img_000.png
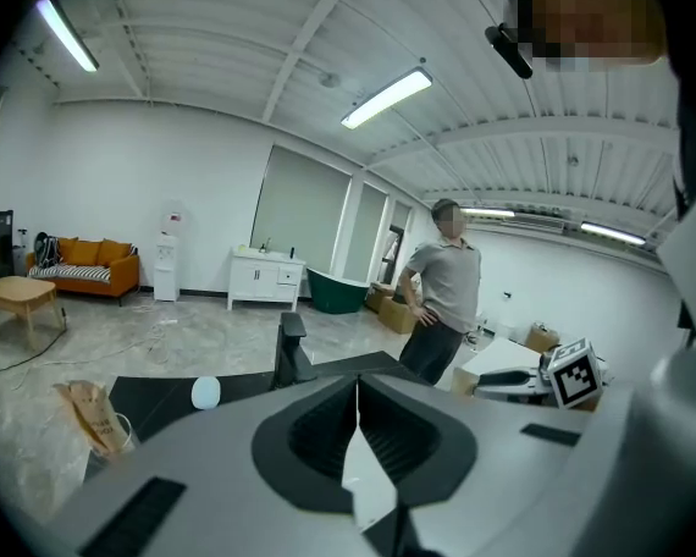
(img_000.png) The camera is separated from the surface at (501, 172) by 6.9 ft.
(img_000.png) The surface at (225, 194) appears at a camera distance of 7.5 ft.
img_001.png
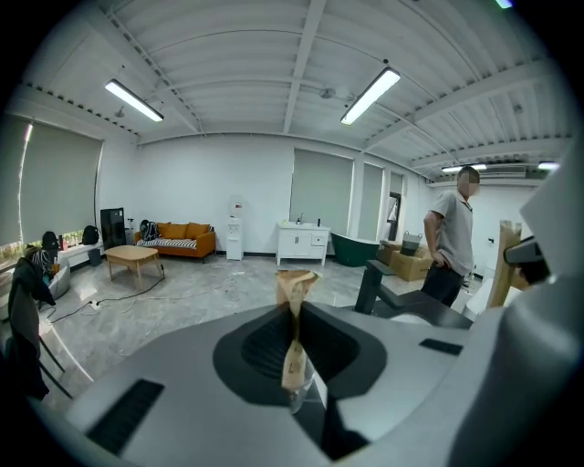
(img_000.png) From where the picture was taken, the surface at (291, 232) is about 10.0 ft away.
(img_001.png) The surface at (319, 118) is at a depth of 7.0 ft.
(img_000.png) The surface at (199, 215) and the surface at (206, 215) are 0.3 ft apart.
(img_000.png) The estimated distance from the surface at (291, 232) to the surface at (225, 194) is 3.9 ft.
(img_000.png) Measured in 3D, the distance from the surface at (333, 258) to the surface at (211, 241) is 7.0 ft.
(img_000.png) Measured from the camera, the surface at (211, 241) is 7.7 ft away.
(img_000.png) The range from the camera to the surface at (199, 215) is 7.1 ft.
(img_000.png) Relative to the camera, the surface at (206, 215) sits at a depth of 7.3 ft.
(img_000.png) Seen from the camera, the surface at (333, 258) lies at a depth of 11.8 ft.
